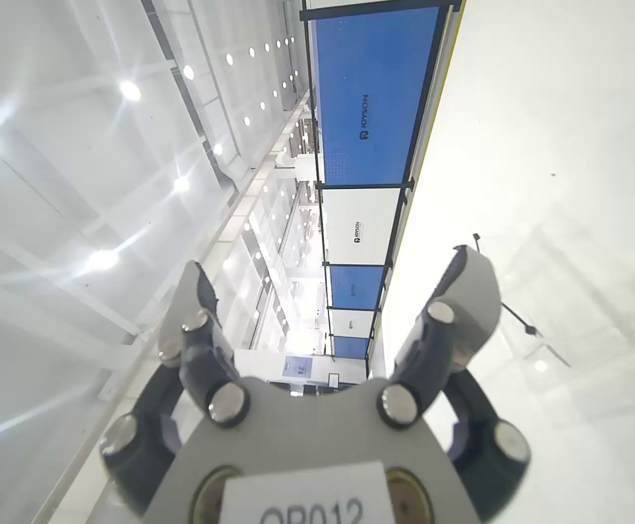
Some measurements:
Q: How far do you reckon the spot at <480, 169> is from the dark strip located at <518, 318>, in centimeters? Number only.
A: 16.7
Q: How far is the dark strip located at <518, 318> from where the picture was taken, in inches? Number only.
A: 7.8
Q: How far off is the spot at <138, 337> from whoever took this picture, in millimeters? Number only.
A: 2738
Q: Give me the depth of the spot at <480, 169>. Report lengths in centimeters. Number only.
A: 26.0
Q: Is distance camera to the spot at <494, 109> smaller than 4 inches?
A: No.
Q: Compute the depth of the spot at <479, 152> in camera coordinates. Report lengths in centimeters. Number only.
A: 26.1
